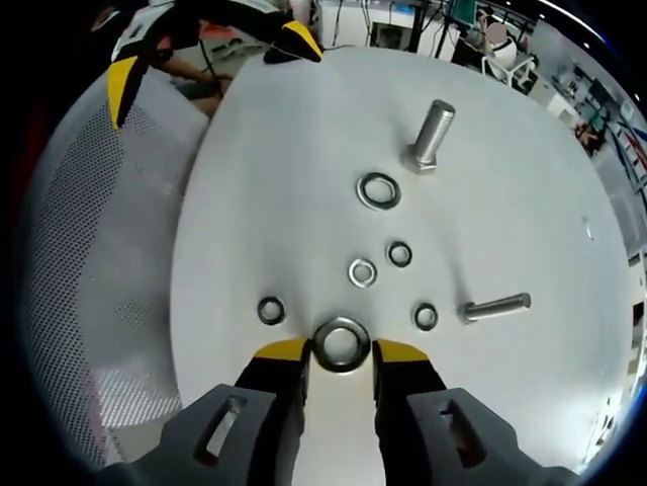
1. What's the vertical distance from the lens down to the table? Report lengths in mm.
It's 135 millimeters up.
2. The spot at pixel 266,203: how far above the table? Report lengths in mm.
It's 0 millimeters up.
